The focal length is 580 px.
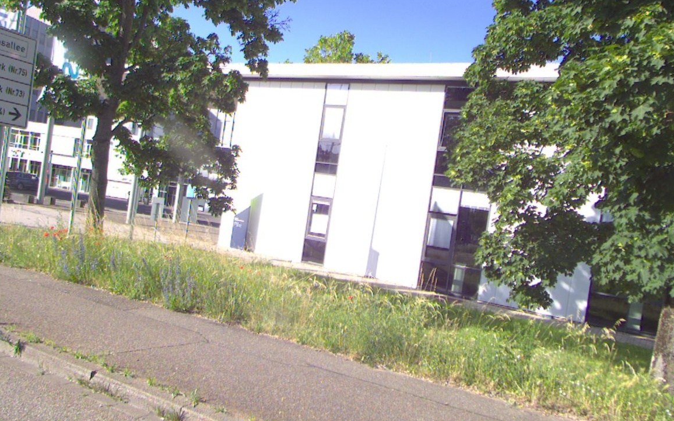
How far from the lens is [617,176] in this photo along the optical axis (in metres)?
6.58

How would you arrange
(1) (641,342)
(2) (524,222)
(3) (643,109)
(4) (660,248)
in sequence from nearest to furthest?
(3) (643,109), (4) (660,248), (2) (524,222), (1) (641,342)

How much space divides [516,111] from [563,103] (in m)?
4.41

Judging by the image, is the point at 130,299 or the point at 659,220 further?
the point at 130,299

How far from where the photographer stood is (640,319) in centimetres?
1938

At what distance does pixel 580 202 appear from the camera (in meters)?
9.83

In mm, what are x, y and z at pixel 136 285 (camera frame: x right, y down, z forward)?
(-2980, 1072, 8428)

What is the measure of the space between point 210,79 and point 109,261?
516 centimetres

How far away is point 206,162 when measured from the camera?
14.7m

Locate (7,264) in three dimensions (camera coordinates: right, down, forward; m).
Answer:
(-5.71, 0.91, 9.79)

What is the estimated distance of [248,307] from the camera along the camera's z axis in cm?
771

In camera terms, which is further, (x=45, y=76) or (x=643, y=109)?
(x=45, y=76)

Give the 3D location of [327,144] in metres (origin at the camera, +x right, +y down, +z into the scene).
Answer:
(-0.53, -3.29, 29.89)

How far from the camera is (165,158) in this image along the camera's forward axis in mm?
14934

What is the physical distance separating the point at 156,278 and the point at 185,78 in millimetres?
5680

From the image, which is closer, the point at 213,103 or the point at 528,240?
the point at 528,240

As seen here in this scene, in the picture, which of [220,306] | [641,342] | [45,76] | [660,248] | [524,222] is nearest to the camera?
[660,248]

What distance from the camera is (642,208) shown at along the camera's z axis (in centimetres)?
647

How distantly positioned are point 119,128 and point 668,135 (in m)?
12.5

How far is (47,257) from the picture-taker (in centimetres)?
958

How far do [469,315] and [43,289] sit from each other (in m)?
12.0

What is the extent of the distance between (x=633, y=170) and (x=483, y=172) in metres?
3.33

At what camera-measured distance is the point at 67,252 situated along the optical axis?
29.9 ft
